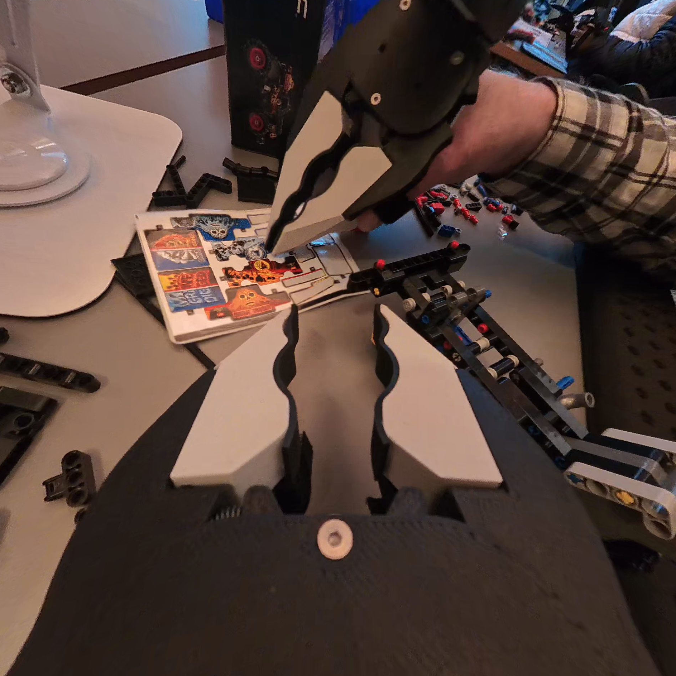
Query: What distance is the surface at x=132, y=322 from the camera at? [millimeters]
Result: 168 millimeters
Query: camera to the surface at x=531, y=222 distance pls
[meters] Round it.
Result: 0.35 meters
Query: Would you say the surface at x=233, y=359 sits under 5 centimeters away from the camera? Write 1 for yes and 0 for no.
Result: 0
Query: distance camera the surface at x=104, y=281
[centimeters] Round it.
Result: 17 centimeters
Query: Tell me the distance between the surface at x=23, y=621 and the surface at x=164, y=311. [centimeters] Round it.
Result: 14 centimeters
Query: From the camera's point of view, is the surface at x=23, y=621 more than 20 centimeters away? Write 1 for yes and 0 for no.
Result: 0
